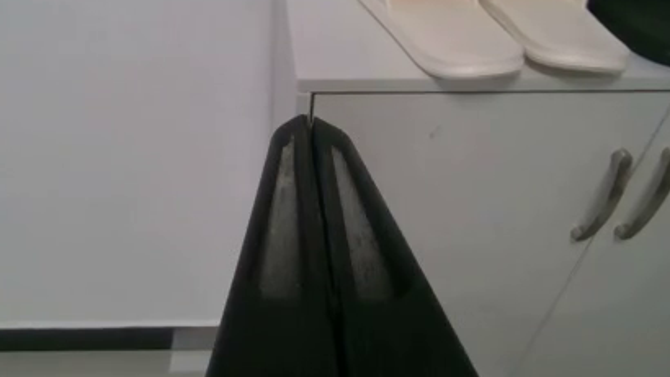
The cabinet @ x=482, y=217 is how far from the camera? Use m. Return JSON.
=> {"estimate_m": 0.362}
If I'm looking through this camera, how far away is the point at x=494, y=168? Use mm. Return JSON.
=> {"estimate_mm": 333}
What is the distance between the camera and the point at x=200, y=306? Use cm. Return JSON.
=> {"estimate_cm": 75.7}
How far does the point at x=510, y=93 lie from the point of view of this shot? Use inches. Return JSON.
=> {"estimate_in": 11.7}
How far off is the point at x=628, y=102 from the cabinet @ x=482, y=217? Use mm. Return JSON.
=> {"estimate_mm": 106}
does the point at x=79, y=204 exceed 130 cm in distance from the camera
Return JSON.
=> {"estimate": false}
